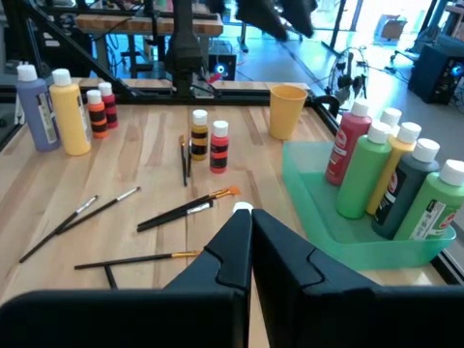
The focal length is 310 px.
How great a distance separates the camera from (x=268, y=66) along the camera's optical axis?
138.22 inches

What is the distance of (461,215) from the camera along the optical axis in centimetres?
182.9

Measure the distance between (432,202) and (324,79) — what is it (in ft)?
10.389

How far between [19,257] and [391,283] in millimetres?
499

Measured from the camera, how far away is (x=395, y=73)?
146.47 inches

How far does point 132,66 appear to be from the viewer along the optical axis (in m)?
2.839

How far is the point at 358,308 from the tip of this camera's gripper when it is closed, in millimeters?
69

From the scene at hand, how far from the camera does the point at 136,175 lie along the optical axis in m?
0.574

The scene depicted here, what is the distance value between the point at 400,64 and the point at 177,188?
13.997 ft

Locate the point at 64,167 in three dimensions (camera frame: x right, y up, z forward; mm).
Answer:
(-312, 12, 575)

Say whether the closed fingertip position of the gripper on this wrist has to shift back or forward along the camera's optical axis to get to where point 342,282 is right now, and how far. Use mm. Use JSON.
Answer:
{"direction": "back", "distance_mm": 49}

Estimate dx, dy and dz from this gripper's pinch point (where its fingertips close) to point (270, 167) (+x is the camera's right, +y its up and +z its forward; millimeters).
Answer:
(68, 30, 519)

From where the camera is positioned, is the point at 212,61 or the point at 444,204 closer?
the point at 444,204

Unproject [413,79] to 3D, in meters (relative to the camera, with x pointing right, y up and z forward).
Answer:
(1.893, 0.985, 3.270)

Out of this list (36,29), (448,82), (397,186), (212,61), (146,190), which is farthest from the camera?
(448,82)

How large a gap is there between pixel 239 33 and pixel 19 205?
13.966 ft

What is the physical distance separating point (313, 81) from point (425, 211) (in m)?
3.049

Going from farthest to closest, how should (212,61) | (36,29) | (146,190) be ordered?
(212,61) → (36,29) → (146,190)

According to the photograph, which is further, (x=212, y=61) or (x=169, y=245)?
(x=212, y=61)

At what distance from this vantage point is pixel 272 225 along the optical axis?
90mm

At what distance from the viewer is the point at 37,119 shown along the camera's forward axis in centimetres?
57.1

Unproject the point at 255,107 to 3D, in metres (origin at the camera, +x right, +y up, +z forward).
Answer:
(0.064, 0.181, 0.853)

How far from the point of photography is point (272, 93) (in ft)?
2.206

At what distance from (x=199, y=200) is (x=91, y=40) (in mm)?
1569

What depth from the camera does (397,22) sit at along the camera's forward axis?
452.3 centimetres

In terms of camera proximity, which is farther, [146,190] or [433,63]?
[433,63]

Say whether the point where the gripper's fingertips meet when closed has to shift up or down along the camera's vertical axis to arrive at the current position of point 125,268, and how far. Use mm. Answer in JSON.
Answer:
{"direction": "down", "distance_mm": 107}
